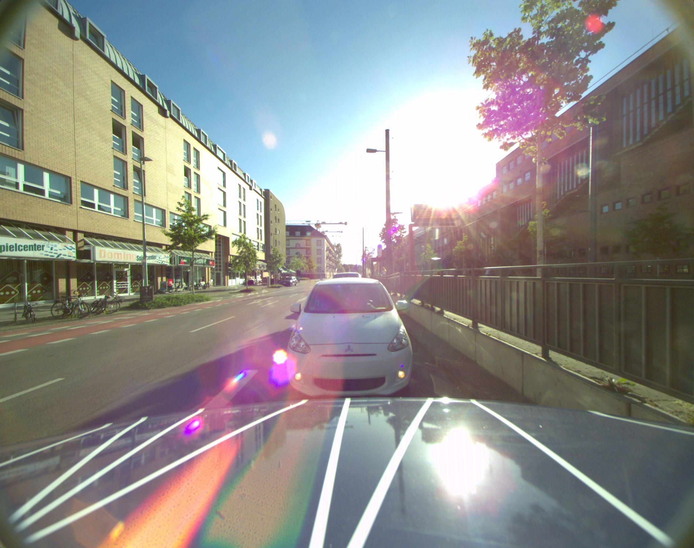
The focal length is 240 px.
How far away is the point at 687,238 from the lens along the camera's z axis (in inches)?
764

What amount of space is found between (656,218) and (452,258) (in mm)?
39795

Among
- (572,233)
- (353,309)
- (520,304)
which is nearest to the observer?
(520,304)

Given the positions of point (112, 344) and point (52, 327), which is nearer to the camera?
point (112, 344)

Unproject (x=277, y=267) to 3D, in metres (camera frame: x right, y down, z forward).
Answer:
(-10.70, -1.42, 36.91)

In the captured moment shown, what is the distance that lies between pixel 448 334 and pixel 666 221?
99.6ft

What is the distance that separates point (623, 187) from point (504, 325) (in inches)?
1332

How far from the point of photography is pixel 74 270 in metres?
16.0

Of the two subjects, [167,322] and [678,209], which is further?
[678,209]

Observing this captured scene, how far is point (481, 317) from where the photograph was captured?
366cm

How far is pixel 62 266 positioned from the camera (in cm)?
1538

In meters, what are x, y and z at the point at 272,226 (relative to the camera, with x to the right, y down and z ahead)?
(-16.43, -10.95, 52.91)

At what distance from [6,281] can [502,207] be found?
5584cm

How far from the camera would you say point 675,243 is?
2017 cm

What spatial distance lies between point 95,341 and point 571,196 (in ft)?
151

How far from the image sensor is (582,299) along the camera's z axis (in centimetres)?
211

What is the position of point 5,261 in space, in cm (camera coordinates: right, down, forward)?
(-1835, -79, 1304)

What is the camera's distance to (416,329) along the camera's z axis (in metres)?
6.56

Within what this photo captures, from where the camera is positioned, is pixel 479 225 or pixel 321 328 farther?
pixel 479 225

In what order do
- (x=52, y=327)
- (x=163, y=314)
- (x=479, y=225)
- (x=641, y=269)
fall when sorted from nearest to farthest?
(x=52, y=327)
(x=163, y=314)
(x=641, y=269)
(x=479, y=225)

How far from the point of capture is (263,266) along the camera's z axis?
156 ft

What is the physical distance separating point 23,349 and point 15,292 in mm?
11957

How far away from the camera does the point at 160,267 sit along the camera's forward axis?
2328 cm
